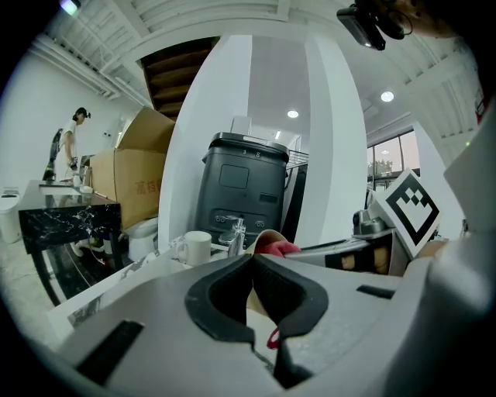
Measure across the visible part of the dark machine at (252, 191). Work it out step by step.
Physical span ≈ 50.3 cm
Edge pixels: (202, 185), (282, 195)
Span in pixels = √((282 - 202)² + (195 - 185)²) = 81 px
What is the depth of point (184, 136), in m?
0.638
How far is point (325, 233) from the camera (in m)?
0.402
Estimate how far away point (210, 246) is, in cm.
35.5
